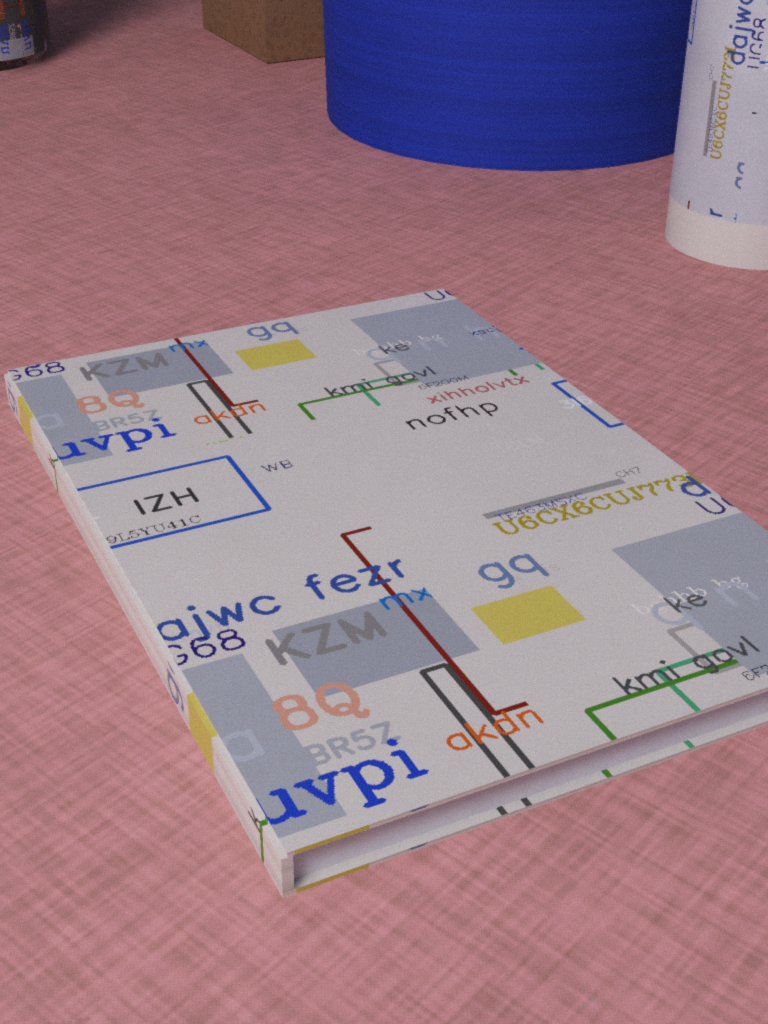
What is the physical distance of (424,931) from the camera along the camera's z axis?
0.212 meters

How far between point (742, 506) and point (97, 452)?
0.493 ft

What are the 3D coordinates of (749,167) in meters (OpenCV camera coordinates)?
(0.114, -0.107, 0.428)

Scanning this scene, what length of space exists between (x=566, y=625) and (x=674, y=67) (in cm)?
33.2

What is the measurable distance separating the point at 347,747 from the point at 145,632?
55mm

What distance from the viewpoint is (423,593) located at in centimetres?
27.2

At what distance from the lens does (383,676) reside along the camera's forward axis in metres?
0.250

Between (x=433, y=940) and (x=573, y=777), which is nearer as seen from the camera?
(x=433, y=940)

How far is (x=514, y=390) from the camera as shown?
34.8 cm

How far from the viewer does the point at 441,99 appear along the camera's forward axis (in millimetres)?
521

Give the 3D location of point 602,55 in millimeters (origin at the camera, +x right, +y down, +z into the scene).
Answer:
(80, -168, 507)

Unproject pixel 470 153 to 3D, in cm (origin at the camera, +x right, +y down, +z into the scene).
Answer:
(3.3, -13.7, 52.8)

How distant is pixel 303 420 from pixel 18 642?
9.4 centimetres

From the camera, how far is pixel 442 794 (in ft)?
0.736

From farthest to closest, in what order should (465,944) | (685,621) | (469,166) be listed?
1. (469,166)
2. (685,621)
3. (465,944)

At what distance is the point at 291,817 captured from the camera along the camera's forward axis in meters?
0.220

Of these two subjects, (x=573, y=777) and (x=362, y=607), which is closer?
(x=573, y=777)

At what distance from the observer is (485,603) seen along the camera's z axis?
0.885 ft

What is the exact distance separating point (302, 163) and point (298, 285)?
0.122 meters

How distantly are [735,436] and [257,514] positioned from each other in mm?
129

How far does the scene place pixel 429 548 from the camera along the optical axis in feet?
0.939

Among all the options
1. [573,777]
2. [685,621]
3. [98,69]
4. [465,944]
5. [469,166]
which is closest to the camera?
[465,944]
